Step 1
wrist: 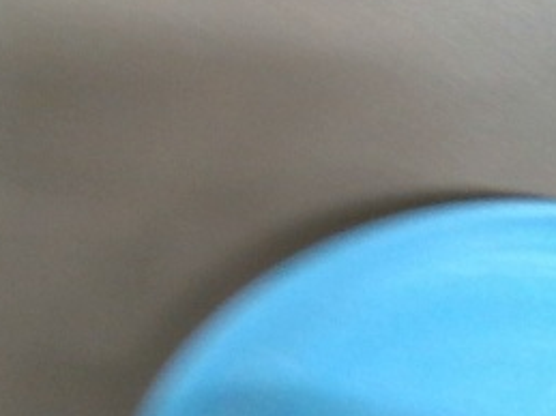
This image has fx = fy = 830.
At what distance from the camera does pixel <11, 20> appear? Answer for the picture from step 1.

20 cm

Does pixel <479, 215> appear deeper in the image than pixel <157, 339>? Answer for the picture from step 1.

no

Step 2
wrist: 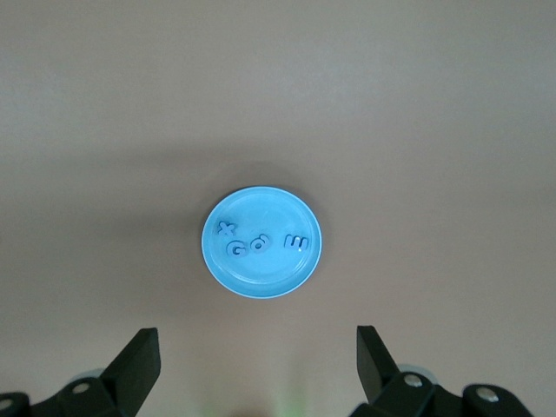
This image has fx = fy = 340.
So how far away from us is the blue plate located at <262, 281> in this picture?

59 cm

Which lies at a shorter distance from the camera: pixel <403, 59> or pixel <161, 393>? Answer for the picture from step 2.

pixel <403, 59>

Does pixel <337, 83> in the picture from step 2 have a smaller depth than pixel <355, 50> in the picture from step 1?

no

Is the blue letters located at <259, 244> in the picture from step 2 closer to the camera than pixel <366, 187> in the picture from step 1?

no

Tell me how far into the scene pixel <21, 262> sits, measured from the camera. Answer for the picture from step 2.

57 cm

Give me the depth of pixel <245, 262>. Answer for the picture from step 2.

58 cm

